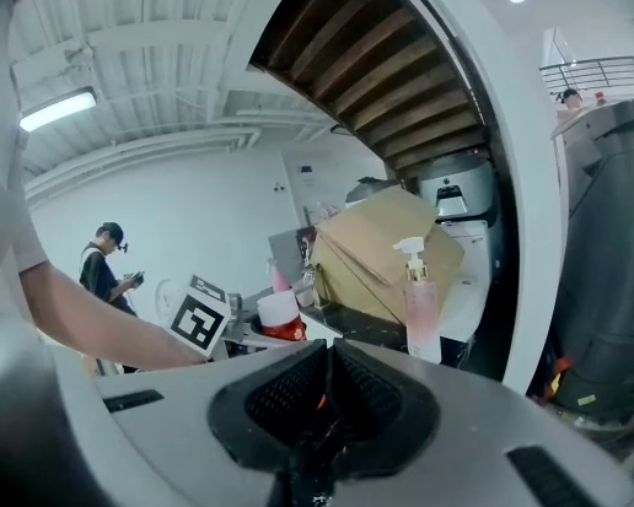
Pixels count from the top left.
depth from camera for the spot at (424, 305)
~28.7 cm
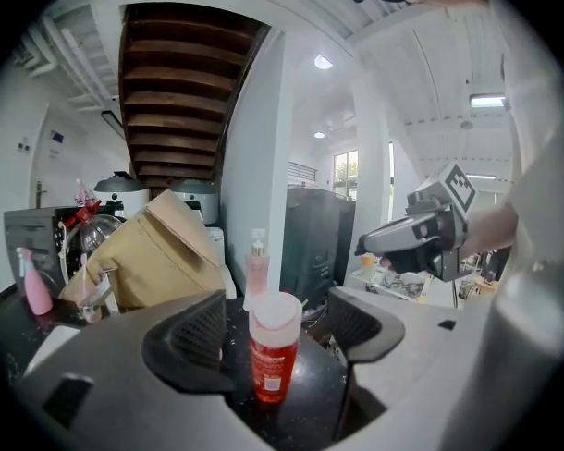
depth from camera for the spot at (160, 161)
~145.7 cm
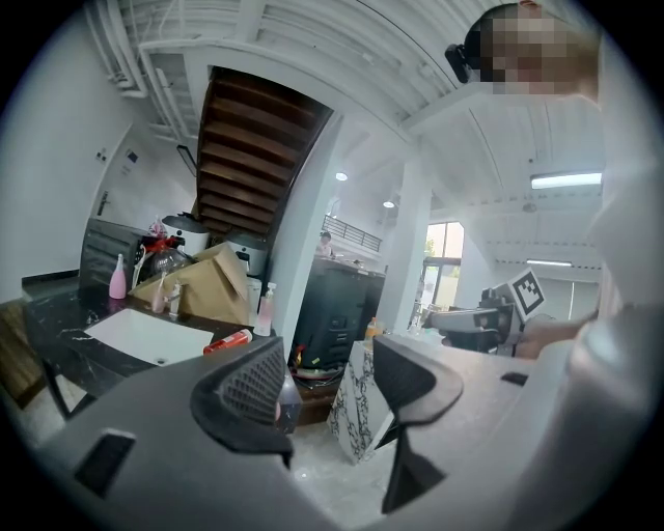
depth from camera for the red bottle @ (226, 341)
~44.0 cm
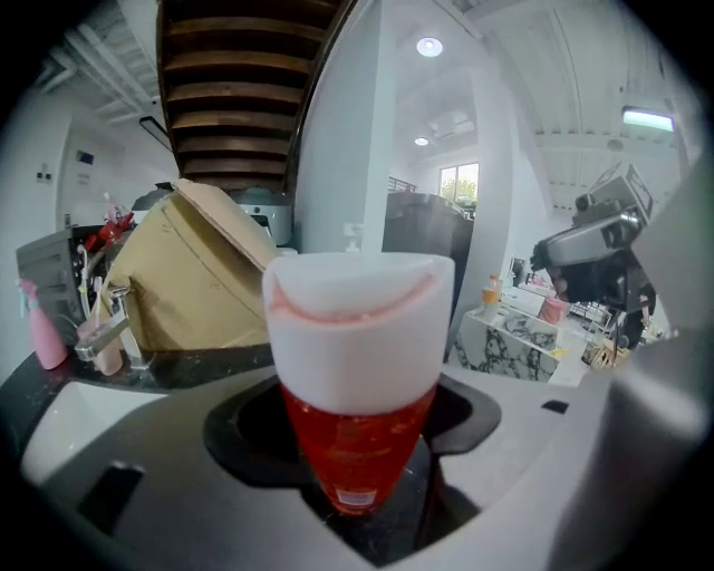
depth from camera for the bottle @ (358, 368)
~5.6 cm
